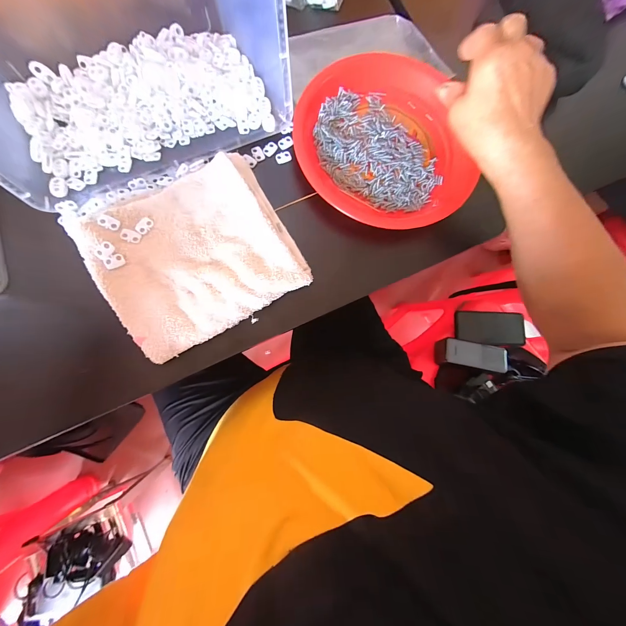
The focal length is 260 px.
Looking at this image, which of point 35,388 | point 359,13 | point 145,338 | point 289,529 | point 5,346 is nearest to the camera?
point 289,529

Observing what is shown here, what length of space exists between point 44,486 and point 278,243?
1.33 m

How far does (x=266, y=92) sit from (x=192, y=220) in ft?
0.60

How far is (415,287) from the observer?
1.16 m

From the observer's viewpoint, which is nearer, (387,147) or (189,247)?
(189,247)

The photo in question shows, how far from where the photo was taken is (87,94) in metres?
0.30

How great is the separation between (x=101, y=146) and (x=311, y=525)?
416mm

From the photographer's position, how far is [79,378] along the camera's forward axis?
0.53 m

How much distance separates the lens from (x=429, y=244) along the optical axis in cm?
31.5

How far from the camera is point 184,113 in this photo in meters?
0.31

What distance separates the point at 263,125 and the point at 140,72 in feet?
0.47

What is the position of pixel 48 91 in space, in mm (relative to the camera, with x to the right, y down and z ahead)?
(-294, -246, 295)

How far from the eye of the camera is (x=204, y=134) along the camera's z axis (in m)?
0.31

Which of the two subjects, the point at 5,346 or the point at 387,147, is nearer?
the point at 387,147

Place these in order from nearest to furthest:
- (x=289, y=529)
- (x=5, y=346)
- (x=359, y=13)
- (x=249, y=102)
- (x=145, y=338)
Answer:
(x=289, y=529), (x=145, y=338), (x=249, y=102), (x=359, y=13), (x=5, y=346)

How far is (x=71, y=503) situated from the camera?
2.719 ft

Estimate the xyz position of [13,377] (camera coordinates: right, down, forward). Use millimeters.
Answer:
(-486, 105, 430)

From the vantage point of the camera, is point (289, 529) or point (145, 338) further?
point (145, 338)

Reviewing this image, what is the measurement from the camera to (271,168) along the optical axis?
0.33m

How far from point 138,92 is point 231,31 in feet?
0.45

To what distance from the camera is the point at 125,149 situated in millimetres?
298

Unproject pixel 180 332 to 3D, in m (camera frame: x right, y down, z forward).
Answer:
(-0.134, 0.020, 0.266)

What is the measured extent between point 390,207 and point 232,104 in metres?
0.23
